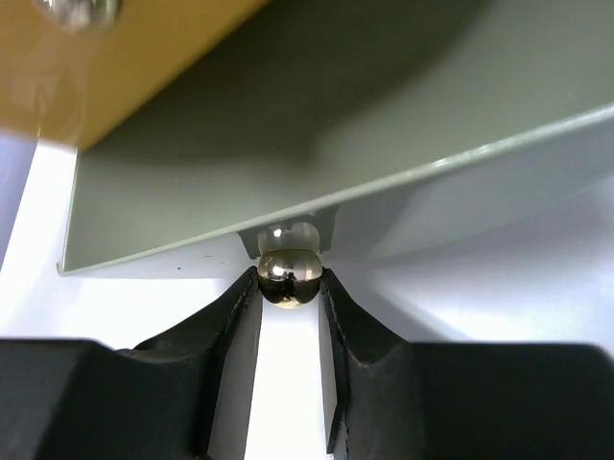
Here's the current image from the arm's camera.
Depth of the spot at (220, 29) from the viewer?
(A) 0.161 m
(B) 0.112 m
B
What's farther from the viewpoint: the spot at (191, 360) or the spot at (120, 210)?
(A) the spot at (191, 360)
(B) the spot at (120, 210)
B
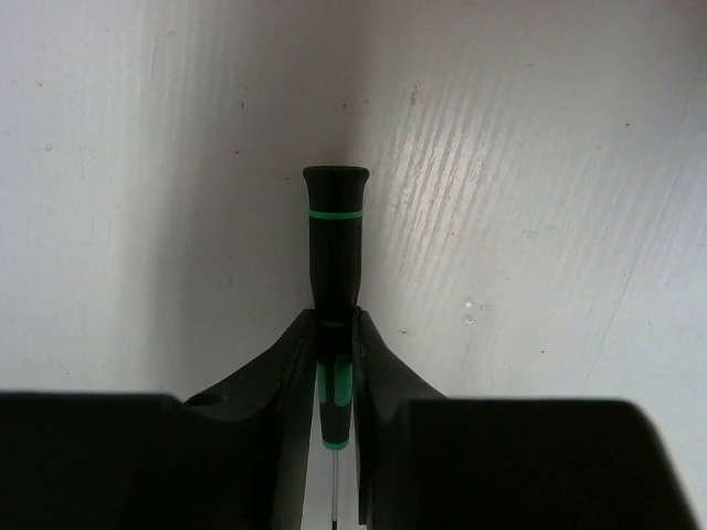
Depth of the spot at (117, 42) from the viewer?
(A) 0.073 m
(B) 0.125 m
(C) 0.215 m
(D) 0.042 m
B
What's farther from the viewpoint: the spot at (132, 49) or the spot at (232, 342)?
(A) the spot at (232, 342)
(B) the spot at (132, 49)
A
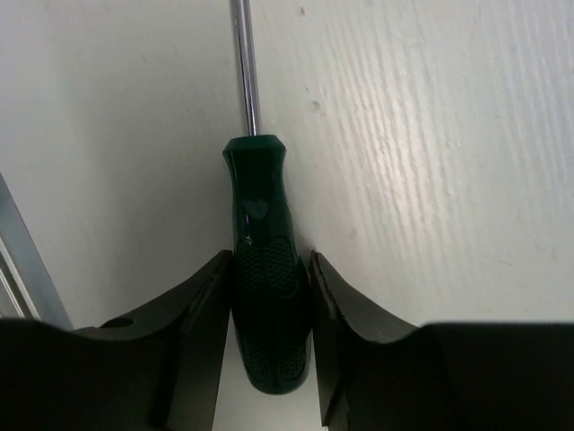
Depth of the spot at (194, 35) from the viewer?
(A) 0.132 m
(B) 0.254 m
A
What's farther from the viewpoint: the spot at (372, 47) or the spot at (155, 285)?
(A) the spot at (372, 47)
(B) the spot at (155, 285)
B
